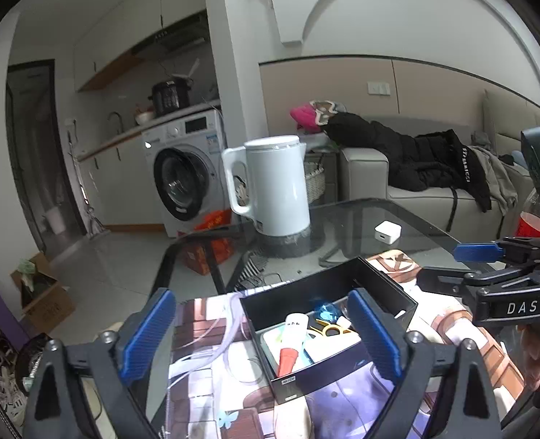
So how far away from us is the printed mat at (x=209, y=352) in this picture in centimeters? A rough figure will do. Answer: Seen from the camera, the printed mat at (x=209, y=352) lies at a depth of 25 cm.
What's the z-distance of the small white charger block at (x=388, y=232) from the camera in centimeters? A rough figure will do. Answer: From the lens, the small white charger block at (x=388, y=232) is about 43 cm away.
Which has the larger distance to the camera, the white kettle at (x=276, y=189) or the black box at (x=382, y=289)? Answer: Seen from the camera, of the white kettle at (x=276, y=189) and the black box at (x=382, y=289) the further one is the white kettle.
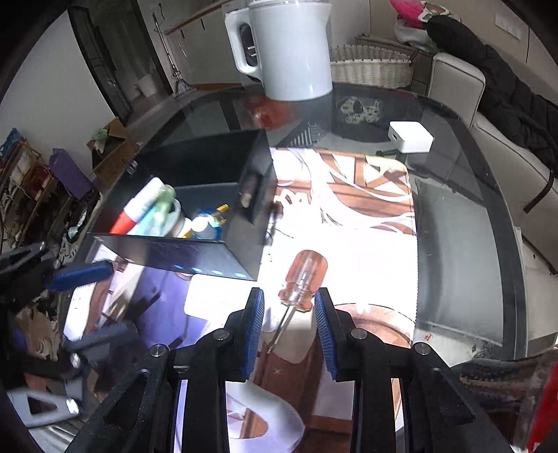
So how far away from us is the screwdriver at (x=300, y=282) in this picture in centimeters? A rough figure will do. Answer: Seen from the camera, the screwdriver at (x=300, y=282) lies at a depth of 15 cm.
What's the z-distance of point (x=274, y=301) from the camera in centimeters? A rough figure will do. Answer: From the lens, point (x=274, y=301) is about 17 cm away.
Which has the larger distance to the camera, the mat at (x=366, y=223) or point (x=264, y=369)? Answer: Seen from the camera, of the mat at (x=366, y=223) and point (x=264, y=369) the further one is the mat at (x=366, y=223).
